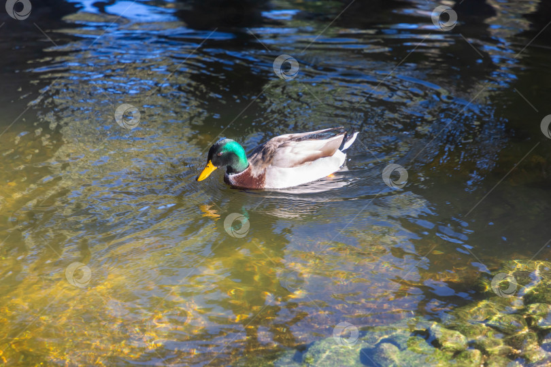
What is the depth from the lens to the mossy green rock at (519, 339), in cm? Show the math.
Opposite edges: (508, 344), (537, 335)
Actual span parallel to the image plane ~ 22.7 cm
Apparent span = sqrt((537 - 508)**2 + (344 - 335)**2) = 30 px
Focal length ~ 510 px
Depth = focal length * actual span / apparent span = 510 * 22.7 / 30 = 385.9 cm
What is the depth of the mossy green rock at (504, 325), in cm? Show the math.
Opposite edges: (487, 324), (527, 324)
Actual span parallel to the image plane ~ 31.1 cm
Apparent span = 527 - 487 = 40 px
Depth = focal length * actual span / apparent span = 510 * 31.1 / 40 = 396.5 cm
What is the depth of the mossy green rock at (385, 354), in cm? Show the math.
Opposite edges: (375, 354), (400, 354)
Actual span parallel to the image plane ~ 18.7 cm
Apparent span = 400 - 375 = 25 px
Depth = focal length * actual span / apparent span = 510 * 18.7 / 25 = 381.5 cm
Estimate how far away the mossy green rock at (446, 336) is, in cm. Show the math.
Opposite edges: (430, 331), (467, 345)
Actual span parallel to the image plane ~ 29.8 cm
Apparent span = sqrt((467 - 430)**2 + (345 - 331)**2) = 40 px
Depth = focal length * actual span / apparent span = 510 * 29.8 / 40 = 379.9 cm
